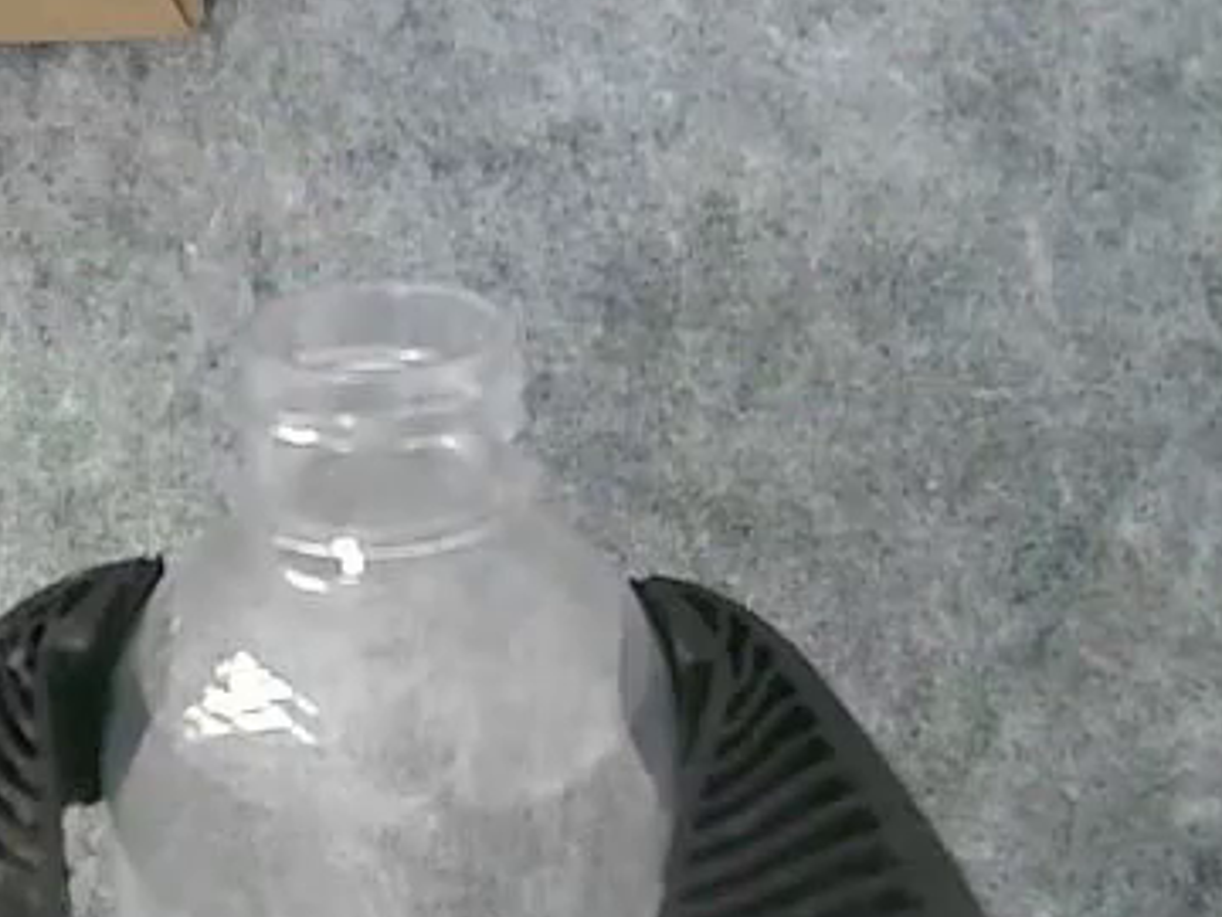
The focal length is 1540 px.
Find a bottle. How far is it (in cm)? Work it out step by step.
Pixel: (395, 721)
Edge pixels: (110, 733), (670, 733)
Size in the image = 670 − 110 = 560 px
True size ≈ 4.5 cm
Depth = focal length × true size ÷ size in the image = 1540 × 4.5 ÷ 560 = 12.4 cm
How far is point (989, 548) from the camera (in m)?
0.180
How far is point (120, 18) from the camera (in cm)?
18.3
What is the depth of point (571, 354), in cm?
18.6
